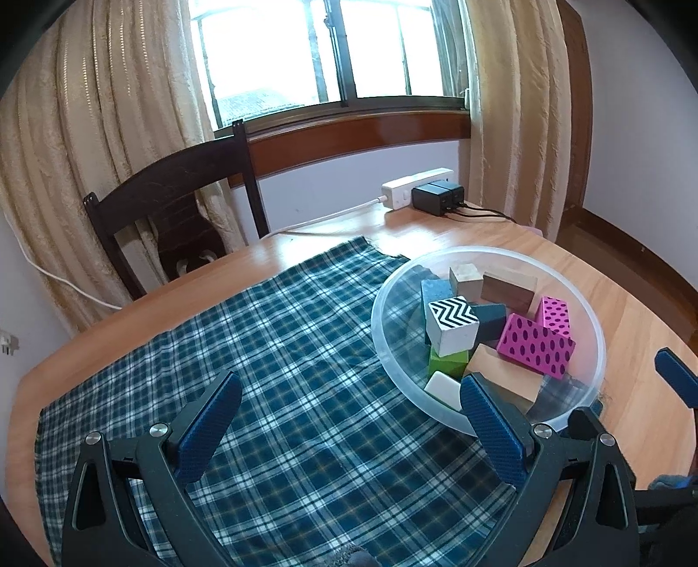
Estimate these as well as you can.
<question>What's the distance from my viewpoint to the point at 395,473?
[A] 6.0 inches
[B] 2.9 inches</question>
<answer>A</answer>
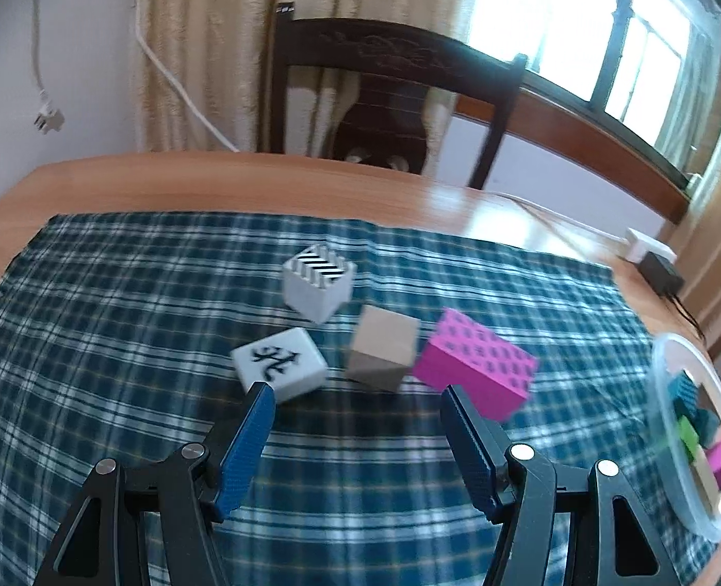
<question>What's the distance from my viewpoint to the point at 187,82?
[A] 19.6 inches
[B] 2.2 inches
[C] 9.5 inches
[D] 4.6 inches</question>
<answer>A</answer>
